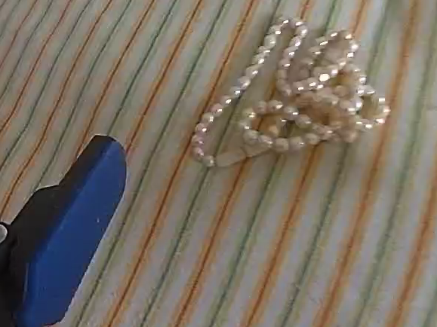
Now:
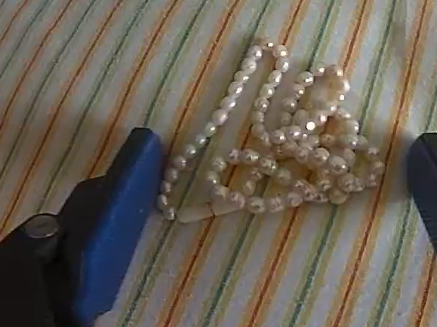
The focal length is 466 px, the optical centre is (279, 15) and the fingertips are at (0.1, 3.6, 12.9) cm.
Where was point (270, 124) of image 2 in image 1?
[292, 78]
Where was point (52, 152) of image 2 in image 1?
[104, 115]
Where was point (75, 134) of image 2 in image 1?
[124, 98]
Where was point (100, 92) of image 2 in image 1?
[147, 61]
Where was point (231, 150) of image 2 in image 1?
[259, 102]
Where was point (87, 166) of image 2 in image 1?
[134, 125]
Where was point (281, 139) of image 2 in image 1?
[300, 90]
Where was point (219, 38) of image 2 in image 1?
[248, 12]
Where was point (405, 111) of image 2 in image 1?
[406, 65]
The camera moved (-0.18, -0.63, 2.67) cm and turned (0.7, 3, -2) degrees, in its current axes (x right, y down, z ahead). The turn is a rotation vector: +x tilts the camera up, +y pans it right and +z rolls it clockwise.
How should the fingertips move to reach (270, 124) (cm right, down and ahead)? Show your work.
In image 1: (292, 78)
Lens distortion: small
With the camera's turn undone = (292, 78) rotated by (-0.7, -3, 2) degrees = (265, 84)
Shift in y = 84 − 124 = -40 px
Pixels from centre = 84 − 15 = 69 px
Depth = (focal length × move down − pixels from centre × move ahead) / shift = (466 × (-0.63) − 69 × 2.67) / (-40) = (-293.58 − 184.23) / (-40) = -477.81 / (-40) = 11.9 cm
Right of the camera = (x − centre x) × depth / focal length = (270 − 279) × 11.9 / 466 = -0.2 cm
Down from the camera = (y − centre y) × depth / focal length = (124 − 15) × 11.9 / 466 = 2.8 cm
From the fingertips = (right, down, depth) − fingertips = (-0.2, 2.8, 11.9) − (0.1, 3.6, 12.9) = (-0.3, -0.8, -1.0) cm
Between the fingers? maybe
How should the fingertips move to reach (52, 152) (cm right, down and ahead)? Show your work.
In image 1: (104, 115)
Lens distortion: too large to triangulate
Estimated depth ≈ 12.1 cm
Right of the camera ≈ -6.7 cm
Down from the camera ≈ 4.0 cm
From the fingertips = (right, down, depth) − fingertips = (-6.7, 4.0, 12.1) − (0.1, 3.6, 12.9) = (-6.8, 0.4, -0.8) cm
Between the fingers? no
